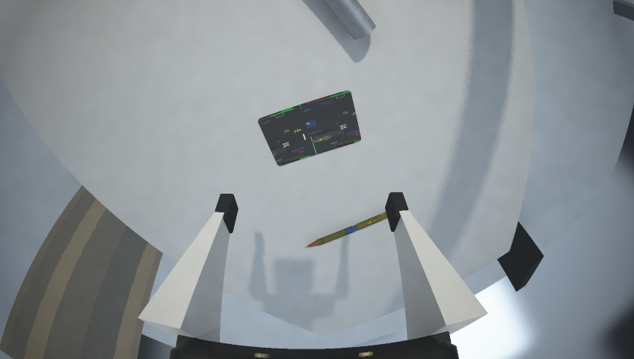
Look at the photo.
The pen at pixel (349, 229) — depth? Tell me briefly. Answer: Depth: 303 mm.
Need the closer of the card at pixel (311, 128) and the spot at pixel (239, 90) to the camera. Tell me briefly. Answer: The nearer one is the spot at pixel (239, 90).
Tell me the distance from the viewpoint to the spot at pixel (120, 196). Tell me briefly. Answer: Maybe 233 mm.
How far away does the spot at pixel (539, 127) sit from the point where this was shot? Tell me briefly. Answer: 1283 mm or so.
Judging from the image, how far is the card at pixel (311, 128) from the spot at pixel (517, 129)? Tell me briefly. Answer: About 281 mm.
